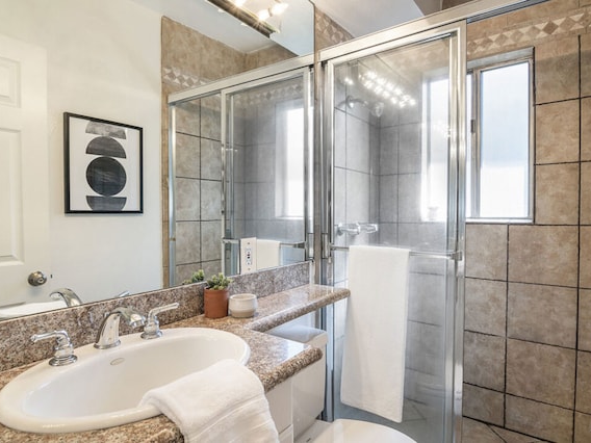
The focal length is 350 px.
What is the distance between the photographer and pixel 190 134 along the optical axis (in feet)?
4.22

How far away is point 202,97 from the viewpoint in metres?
1.29

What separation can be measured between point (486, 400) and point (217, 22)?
2454 mm

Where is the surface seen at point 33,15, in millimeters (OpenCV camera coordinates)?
(-654, -518, 904)

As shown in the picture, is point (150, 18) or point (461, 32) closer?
point (150, 18)

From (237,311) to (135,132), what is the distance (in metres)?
0.66

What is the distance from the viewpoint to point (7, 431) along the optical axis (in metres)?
0.59

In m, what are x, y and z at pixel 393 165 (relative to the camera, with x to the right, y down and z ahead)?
(0.46, -0.26, 1.61)

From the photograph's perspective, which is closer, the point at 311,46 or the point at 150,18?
the point at 150,18

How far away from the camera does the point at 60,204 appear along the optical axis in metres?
0.96

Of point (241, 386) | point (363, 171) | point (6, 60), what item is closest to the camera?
point (241, 386)

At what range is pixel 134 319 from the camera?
881mm

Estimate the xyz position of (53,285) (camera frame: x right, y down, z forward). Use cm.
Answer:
(-63, 17, 94)

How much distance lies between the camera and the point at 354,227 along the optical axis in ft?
5.69

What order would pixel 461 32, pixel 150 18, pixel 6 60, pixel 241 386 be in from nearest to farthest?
pixel 241 386, pixel 6 60, pixel 150 18, pixel 461 32

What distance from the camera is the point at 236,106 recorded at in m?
1.47

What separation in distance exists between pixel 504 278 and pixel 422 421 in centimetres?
98

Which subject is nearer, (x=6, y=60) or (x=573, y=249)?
(x=6, y=60)

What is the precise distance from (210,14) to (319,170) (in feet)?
2.68

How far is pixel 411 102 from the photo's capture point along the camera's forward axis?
1.57 metres

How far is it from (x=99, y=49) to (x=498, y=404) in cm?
257

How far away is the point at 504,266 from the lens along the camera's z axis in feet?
6.61

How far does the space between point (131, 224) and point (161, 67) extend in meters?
0.53
